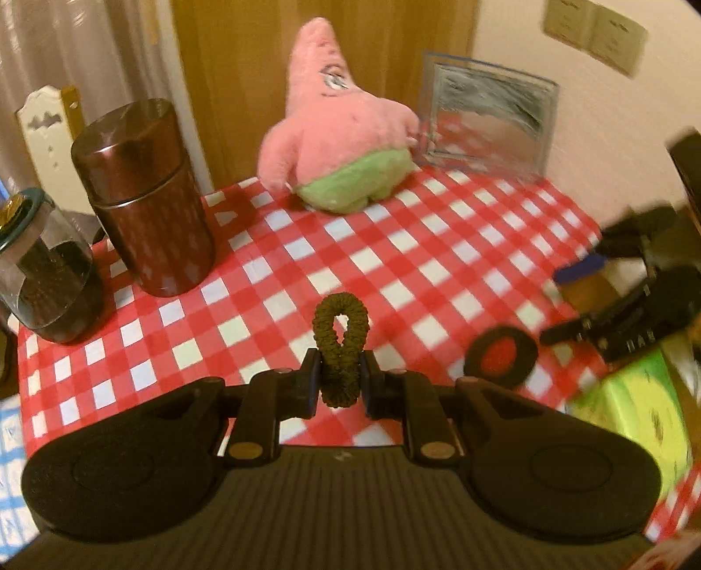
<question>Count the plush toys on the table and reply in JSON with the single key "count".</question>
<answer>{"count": 1}</answer>
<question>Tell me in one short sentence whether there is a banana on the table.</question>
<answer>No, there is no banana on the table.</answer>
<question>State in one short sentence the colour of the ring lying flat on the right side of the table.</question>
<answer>The ring is black.</answer>
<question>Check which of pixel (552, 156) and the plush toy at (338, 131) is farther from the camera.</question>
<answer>pixel (552, 156)</answer>
